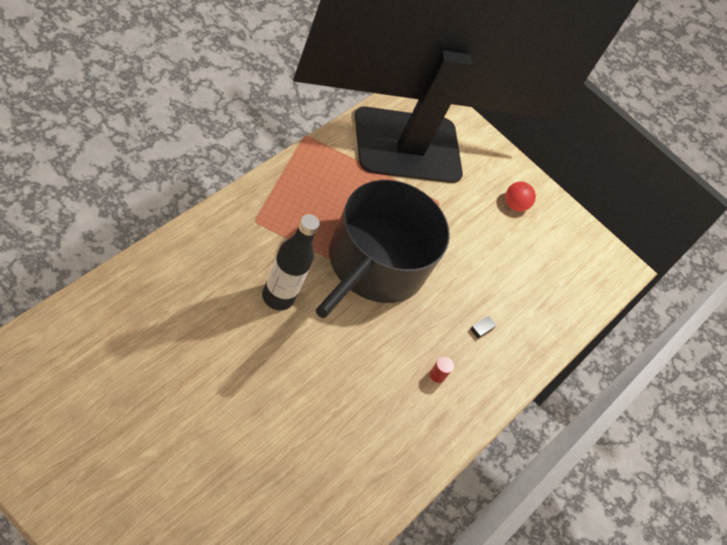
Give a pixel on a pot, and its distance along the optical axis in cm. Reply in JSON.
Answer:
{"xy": [390, 238], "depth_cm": 205.7}

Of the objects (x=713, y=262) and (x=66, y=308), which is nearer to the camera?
(x=66, y=308)

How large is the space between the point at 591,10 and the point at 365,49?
1.342 ft

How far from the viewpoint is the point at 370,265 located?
6.146 ft

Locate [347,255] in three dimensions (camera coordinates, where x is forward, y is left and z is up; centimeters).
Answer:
(192.0, 2.8, 3.0)

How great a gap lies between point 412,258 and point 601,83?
1.984 meters

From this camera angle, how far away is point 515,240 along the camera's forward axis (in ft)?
7.067

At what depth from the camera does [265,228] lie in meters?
1.991

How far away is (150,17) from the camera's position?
10.900 ft

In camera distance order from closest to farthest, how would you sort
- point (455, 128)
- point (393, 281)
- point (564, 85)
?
point (393, 281), point (564, 85), point (455, 128)

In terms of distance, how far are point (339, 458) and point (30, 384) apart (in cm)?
50.9

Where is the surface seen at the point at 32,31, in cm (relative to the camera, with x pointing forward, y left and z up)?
(315.6, 97.0, 70.6)

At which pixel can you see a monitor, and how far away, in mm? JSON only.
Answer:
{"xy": [453, 67], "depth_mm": 1979}

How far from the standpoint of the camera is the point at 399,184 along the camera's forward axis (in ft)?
6.551

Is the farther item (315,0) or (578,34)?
(315,0)

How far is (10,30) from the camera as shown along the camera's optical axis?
3.134 m

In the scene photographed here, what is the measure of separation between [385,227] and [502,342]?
0.313m

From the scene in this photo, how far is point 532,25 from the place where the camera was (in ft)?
6.367

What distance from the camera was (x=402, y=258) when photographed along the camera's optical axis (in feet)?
6.690
